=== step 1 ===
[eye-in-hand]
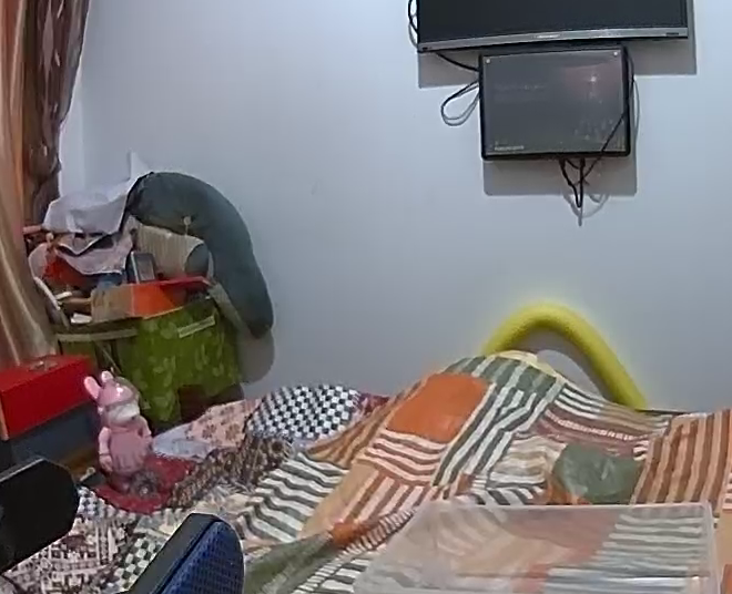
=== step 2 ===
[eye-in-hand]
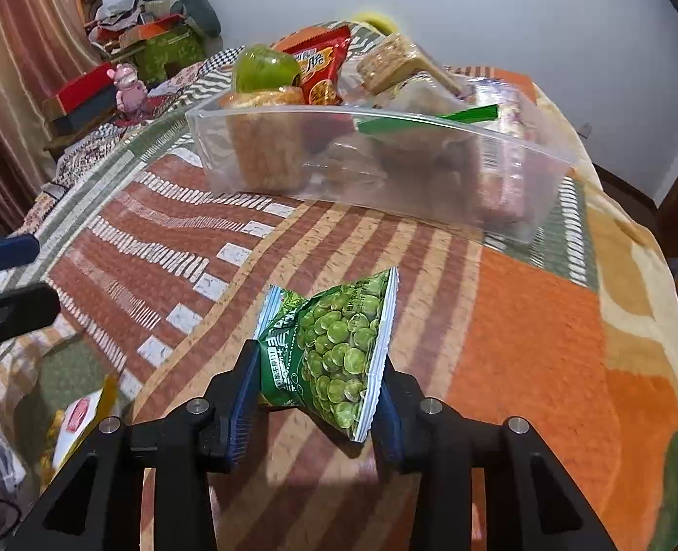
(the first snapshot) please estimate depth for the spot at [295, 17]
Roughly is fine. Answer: 199 centimeters
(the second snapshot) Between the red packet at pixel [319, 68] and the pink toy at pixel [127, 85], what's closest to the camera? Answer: the red packet
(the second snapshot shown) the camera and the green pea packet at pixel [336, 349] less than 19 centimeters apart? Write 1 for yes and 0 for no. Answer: 1
